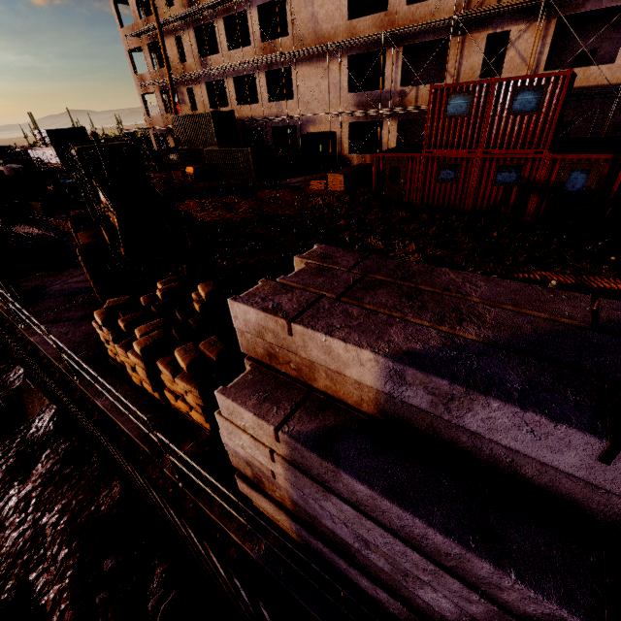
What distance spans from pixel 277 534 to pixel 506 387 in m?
2.43

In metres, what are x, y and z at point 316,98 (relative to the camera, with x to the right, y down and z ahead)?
(0.50, -16.72, 24.48)

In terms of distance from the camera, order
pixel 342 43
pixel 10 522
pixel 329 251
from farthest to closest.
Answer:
pixel 342 43 → pixel 10 522 → pixel 329 251

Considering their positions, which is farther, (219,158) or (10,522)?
(219,158)

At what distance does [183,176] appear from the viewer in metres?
29.3

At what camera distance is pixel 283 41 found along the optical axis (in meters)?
23.9

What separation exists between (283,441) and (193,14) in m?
37.0

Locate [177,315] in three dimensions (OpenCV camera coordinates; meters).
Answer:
(-2.95, 0.12, 6.87)

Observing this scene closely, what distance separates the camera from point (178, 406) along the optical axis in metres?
5.73

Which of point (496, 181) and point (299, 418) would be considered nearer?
point (299, 418)

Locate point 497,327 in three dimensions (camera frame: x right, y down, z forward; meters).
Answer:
(1.59, 0.14, 2.64)

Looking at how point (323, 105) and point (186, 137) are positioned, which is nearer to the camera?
point (323, 105)

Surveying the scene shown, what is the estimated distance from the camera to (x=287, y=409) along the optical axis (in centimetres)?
301

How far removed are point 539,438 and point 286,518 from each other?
2934 mm

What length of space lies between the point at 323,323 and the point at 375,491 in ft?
4.58

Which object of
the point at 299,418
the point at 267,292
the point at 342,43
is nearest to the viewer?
the point at 299,418

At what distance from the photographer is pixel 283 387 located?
326cm

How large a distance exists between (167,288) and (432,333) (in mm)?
6548

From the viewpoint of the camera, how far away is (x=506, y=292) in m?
3.09

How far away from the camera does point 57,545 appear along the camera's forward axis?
31.8 feet

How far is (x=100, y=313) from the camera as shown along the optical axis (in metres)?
6.62

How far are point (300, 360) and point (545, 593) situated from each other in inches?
89.9

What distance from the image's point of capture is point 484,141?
42.9 feet
